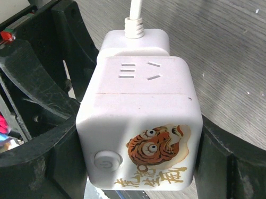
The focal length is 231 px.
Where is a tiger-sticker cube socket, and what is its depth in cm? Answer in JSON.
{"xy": [141, 131], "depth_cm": 10.0}
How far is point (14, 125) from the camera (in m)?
0.172
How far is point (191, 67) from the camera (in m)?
0.230
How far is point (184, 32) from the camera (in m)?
0.226
